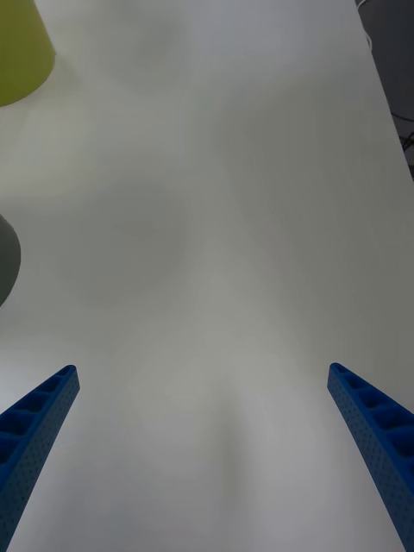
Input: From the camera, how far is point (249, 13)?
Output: 50.5 cm
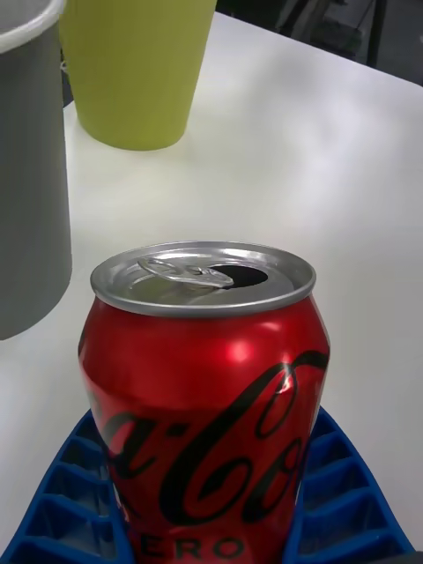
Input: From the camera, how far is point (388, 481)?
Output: 30.2 cm
